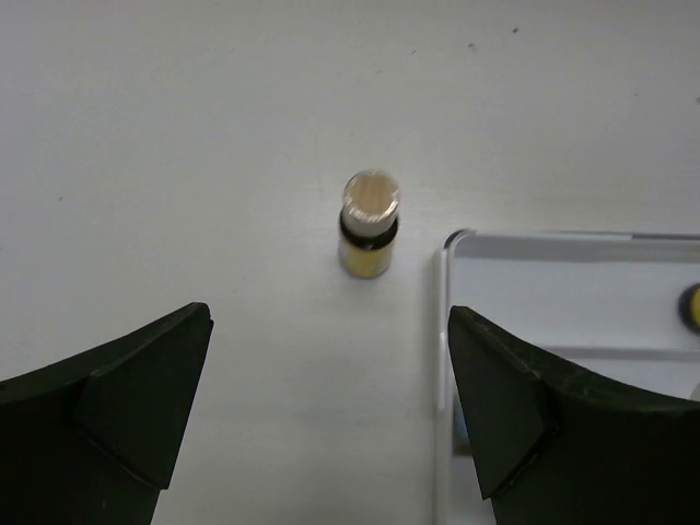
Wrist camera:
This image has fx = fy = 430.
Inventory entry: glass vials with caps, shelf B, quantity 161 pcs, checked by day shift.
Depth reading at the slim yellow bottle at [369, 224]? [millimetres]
219
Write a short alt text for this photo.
Small vial between dark gripper fingers, beside a tray
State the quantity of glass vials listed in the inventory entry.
The entry lists 161 pcs of glass vials.
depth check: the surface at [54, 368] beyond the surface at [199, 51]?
no
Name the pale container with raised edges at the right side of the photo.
A white tray
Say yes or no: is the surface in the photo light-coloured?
Yes, it is.
